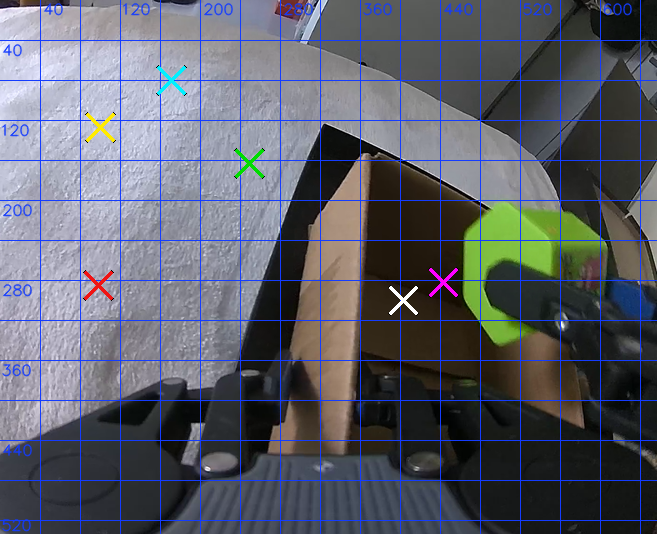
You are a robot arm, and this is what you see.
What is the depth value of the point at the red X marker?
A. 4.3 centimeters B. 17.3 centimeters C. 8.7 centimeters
B. 17.3 centimeters

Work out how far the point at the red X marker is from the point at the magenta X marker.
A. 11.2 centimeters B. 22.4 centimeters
B. 22.4 centimeters

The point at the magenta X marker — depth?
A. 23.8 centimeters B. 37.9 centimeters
A. 23.8 centimeters

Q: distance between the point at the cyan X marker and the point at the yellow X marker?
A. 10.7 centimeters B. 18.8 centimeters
A. 10.7 centimeters

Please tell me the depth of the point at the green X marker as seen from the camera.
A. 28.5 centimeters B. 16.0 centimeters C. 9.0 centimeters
A. 28.5 centimeters

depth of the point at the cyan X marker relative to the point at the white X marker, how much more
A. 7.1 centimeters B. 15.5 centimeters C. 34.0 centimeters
A. 7.1 centimeters

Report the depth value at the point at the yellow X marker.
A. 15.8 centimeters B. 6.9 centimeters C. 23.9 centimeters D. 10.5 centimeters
C. 23.9 centimeters

